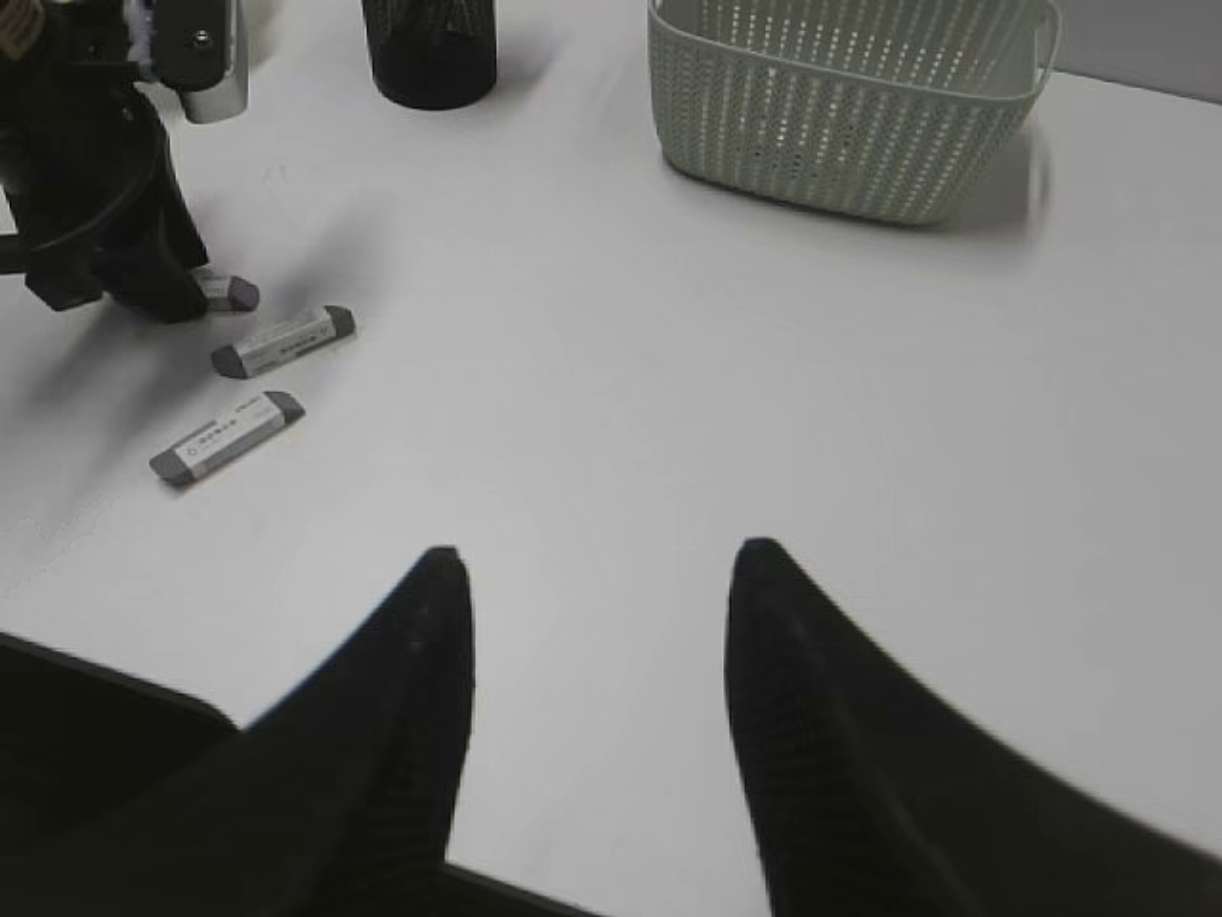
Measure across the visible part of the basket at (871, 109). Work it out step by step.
Actual span: about 18.8 cm
Opposite edges: (653, 111), (1028, 111)
Span in the image = 1028 - 653 = 375 px
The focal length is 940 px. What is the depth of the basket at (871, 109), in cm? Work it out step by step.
Distance from the camera = focal length * actual span / span in the image = 940 * 18.8 / 375 = 47.1 cm
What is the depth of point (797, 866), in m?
0.091
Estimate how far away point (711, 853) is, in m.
0.315
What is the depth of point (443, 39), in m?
0.540
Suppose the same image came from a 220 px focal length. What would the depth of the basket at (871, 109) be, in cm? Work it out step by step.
Distance from the camera = focal length * actual span / span in the image = 220 * 18.8 / 375 = 11.0 cm
